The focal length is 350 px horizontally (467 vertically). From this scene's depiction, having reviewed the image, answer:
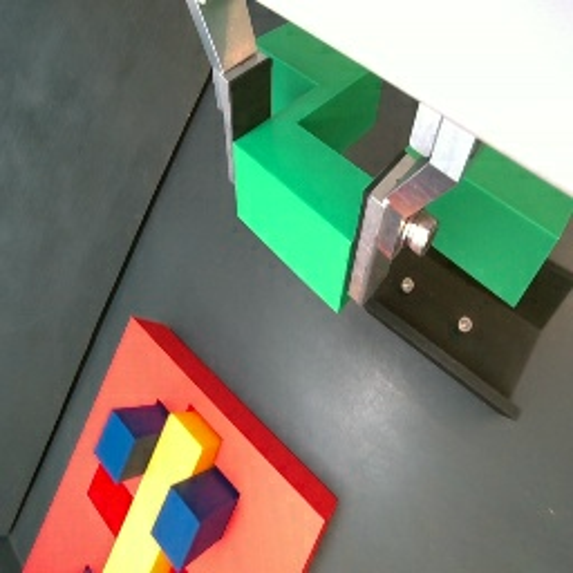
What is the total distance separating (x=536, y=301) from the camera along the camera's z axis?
0.848ft

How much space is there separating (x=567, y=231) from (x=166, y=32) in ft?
1.376

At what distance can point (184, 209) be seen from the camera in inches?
16.31

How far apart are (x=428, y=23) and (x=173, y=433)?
0.901 feet

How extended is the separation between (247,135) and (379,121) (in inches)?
9.08

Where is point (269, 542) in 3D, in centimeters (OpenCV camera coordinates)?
(-0.8, 14.8, 27.0)

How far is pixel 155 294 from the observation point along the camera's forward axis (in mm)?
412

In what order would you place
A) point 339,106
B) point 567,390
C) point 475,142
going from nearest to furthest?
point 475,142 < point 339,106 < point 567,390

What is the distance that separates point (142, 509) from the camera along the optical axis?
283mm

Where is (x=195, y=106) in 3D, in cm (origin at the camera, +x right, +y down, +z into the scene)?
(-10.4, -16.9, 43.1)

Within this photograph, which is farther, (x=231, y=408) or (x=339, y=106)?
(x=231, y=408)

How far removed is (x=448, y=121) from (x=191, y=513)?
233 mm

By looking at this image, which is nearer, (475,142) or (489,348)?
(475,142)

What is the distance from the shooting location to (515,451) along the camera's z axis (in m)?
0.267

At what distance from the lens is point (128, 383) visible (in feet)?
1.114

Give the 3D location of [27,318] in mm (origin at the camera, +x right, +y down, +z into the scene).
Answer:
(-289, 26, 398)

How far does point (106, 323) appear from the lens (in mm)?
433

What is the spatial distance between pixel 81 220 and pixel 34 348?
0.126 metres

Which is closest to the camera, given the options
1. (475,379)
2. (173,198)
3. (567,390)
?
(475,379)

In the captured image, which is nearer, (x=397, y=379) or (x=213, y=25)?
(x=213, y=25)

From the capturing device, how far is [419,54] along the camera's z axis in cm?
7.0

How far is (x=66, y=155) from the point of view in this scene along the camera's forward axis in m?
0.382

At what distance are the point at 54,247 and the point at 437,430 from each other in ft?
1.376
